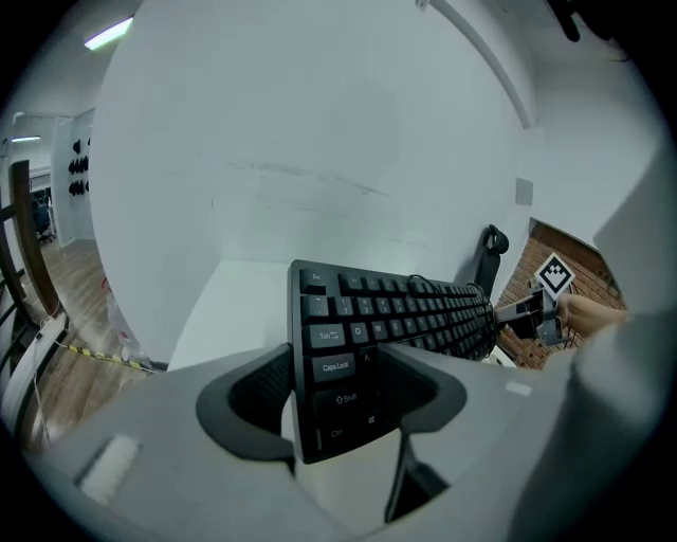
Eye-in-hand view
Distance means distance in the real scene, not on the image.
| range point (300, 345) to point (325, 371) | 2.1 cm |
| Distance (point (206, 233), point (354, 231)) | 48.5 cm |
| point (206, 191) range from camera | 35.0 cm |
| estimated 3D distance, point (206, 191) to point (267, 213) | 18.9 cm |
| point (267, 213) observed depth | 43.9 cm |
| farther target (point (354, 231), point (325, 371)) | point (354, 231) |
